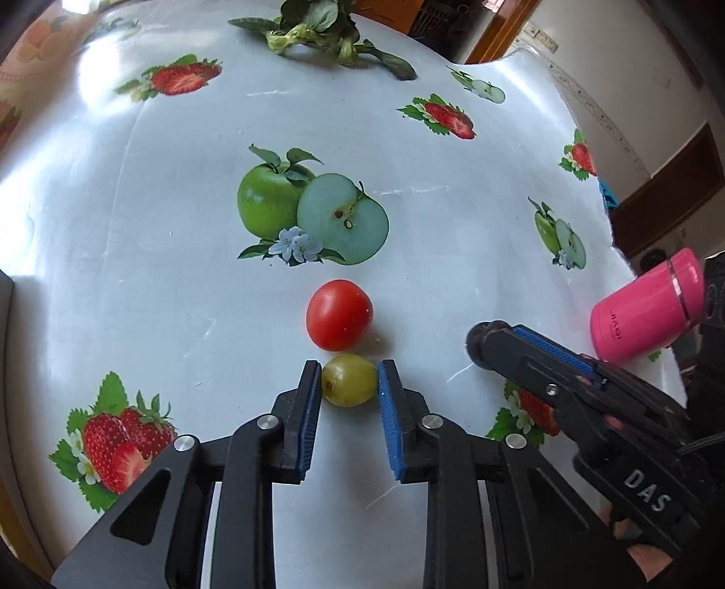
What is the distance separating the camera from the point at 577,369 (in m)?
0.075

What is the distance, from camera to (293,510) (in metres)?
0.099

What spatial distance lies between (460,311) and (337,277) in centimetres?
7.7

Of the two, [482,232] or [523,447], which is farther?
[482,232]

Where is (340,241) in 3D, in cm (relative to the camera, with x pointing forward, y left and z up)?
(15.5, 0.4, 3.1)

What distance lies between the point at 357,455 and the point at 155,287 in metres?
0.130

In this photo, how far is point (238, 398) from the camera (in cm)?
11.5

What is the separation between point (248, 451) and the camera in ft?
0.211

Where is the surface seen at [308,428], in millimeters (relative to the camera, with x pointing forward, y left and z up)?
(81, 13, -42)

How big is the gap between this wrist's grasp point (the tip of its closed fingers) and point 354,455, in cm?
4.2

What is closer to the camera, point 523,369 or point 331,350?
point 523,369

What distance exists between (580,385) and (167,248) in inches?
7.45

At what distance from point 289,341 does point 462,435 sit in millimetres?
89

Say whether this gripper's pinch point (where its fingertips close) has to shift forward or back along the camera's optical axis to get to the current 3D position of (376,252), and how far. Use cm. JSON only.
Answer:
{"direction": "forward", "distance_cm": 3.0}

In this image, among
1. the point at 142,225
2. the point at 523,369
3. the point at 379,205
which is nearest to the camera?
the point at 523,369

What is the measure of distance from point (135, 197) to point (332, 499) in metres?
0.195

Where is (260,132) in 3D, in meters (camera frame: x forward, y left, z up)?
(0.155, 0.058, 0.109)

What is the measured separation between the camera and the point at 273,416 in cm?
8.1

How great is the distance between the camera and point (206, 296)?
0.126 meters

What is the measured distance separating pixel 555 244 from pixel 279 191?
0.254 meters

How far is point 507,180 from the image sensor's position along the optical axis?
22.6cm

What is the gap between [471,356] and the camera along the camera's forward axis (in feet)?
0.392

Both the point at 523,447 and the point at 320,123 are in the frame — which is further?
the point at 320,123

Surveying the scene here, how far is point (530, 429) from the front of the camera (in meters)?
0.137

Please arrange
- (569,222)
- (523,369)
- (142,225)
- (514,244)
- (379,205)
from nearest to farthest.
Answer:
(523,369) → (142,225) → (379,205) → (514,244) → (569,222)

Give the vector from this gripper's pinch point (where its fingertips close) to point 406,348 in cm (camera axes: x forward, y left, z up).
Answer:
(1.3, -3.1, 0.8)

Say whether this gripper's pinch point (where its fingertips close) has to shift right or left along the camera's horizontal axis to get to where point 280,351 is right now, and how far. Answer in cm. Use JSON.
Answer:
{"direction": "left", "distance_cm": 3.2}
